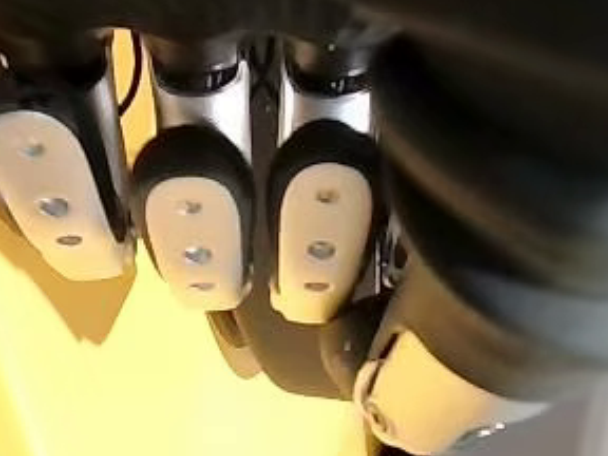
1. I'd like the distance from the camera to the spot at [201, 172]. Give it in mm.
About 97 millimeters.
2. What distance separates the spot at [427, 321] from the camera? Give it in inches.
About 2.9 inches.
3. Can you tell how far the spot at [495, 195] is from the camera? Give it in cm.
About 5.4 centimeters.
